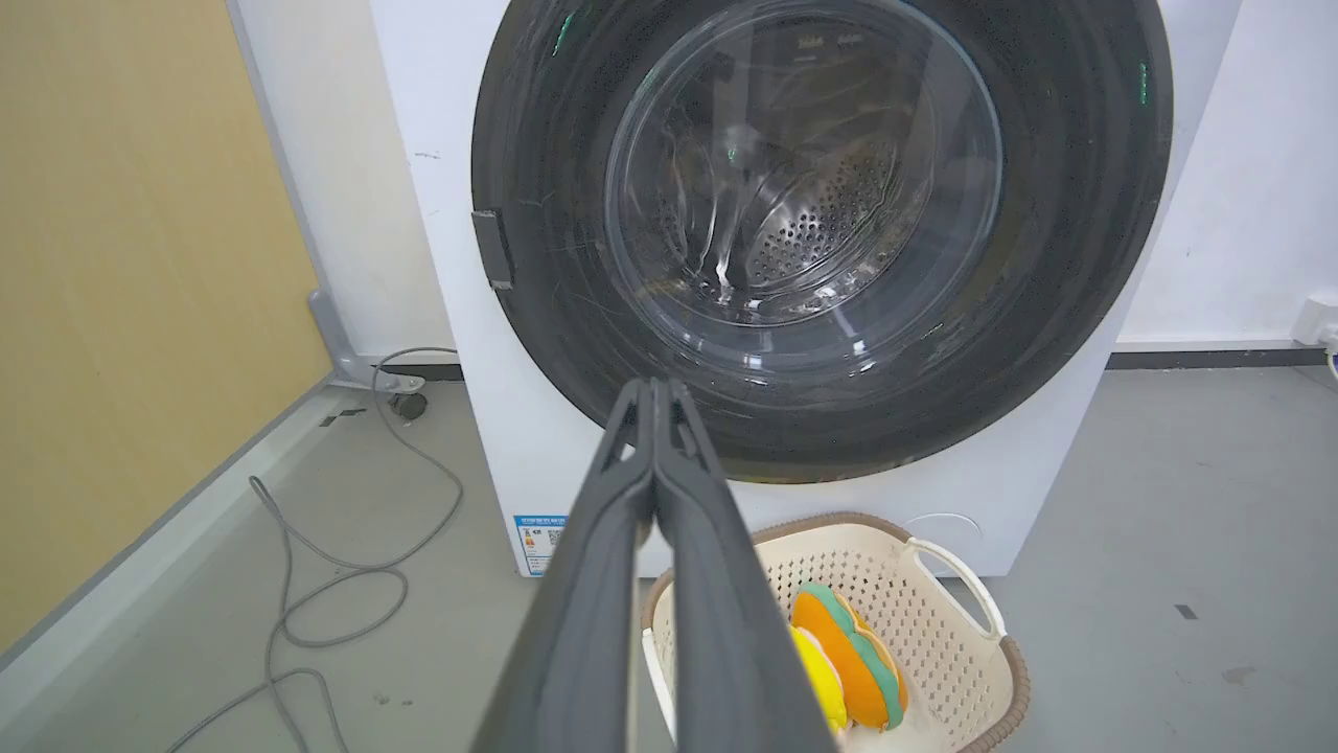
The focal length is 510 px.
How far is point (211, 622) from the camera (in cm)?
65.5
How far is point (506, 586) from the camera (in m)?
0.687
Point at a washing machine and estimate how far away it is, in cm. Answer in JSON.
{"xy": [797, 202], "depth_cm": 45.0}
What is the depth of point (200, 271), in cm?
77.3
